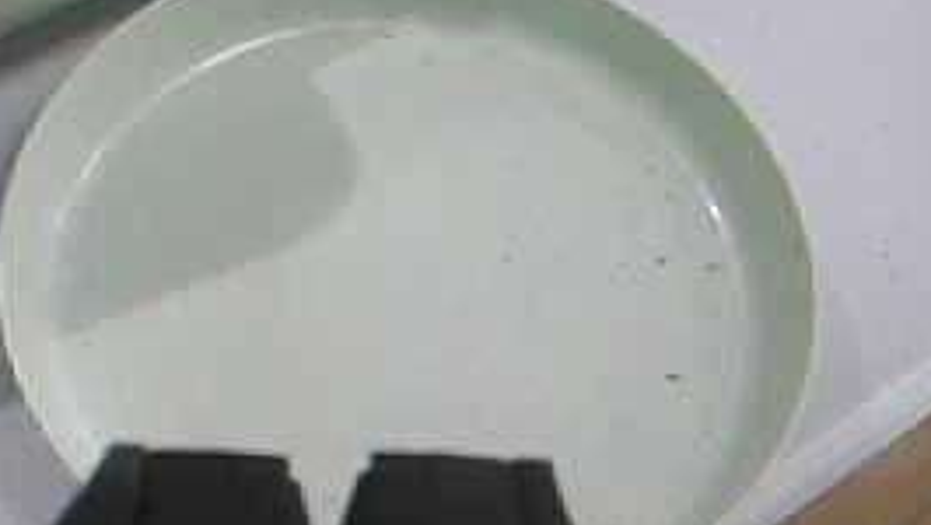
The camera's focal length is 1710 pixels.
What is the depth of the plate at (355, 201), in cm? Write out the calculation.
Physical size: about 18.4 cm
Edges: (8, 193), (815, 311)
Size in the image = sqrt((815 - 8)^2 + (311 - 193)^2) = 816 px
Depth = focal length * physical size / size in the image = 1710 * 18.4 / 816 = 38.6 cm
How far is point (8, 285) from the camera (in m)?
0.38
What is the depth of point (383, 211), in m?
0.41
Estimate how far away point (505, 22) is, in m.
0.44
